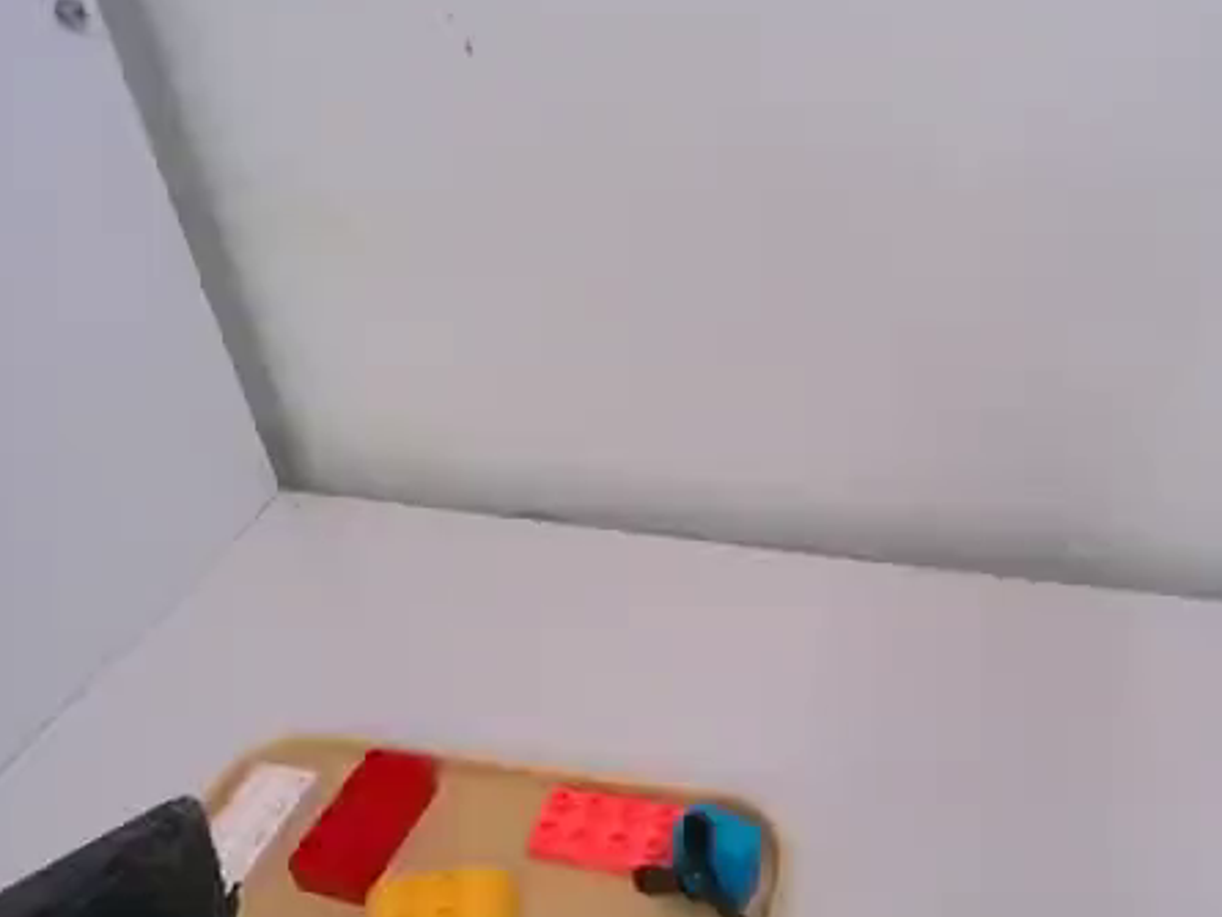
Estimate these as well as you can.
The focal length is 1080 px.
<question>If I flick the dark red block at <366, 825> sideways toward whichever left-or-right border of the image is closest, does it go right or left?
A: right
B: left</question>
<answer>B</answer>
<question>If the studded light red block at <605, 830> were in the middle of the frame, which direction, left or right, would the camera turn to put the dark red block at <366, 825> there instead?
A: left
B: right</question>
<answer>A</answer>
